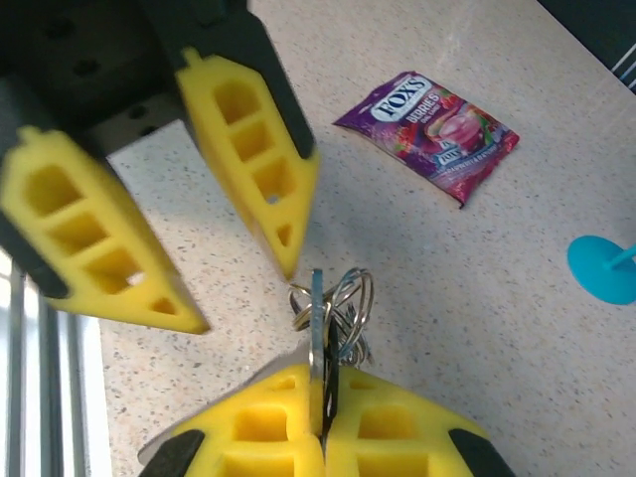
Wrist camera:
What's the distance to the sweet packet from the camera position?
Options: 16 inches | 5 inches | 9 inches
16 inches
Compute the real length of the sweet packet.
Options: 6 inches | 2 inches | 3 inches | 4 inches
6 inches
